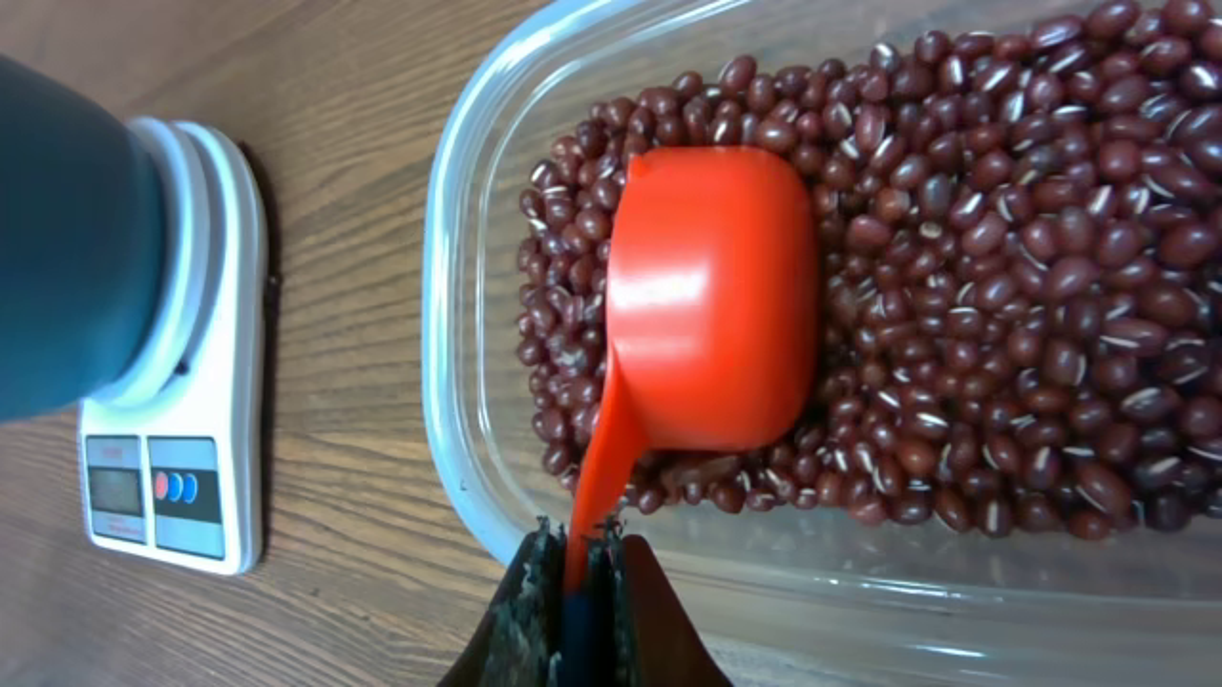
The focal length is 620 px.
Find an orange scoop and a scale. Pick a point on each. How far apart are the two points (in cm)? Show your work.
Orange scoop: pixel (711, 275), depth: about 10.5 cm
Scale: pixel (172, 497), depth: about 29.4 cm
Gap across the image: about 24.1 cm
Depth gap = 29.4 - 10.5 = 18.9 cm
Distance = sqrt(gap across the image^2 + depth gap^2) = sqrt(24.1^2 + 18.9^2) = 30.6 cm
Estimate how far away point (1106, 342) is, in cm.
10.1
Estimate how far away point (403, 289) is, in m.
0.248
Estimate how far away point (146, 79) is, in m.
0.398
